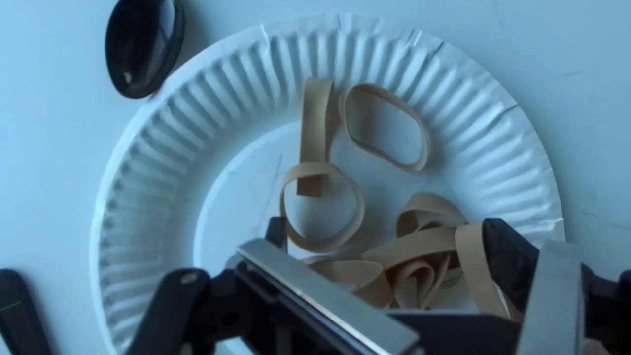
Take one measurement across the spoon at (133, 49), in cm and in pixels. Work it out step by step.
Actual size ≈ 3.3 cm
Edges: (105, 49), (180, 49)
Size in the image = 180 - 105 = 75 px
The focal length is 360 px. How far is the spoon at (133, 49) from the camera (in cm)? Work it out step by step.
Distance from the camera = focal length × actual size / size in the image = 360 × 3.3 / 75 = 15.8 cm
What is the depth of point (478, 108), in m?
0.173
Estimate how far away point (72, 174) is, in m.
0.180
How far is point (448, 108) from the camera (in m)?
0.175
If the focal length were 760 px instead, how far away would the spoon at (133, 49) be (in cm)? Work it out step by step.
Distance from the camera = focal length × actual size / size in the image = 760 × 3.3 / 75 = 33.4 cm
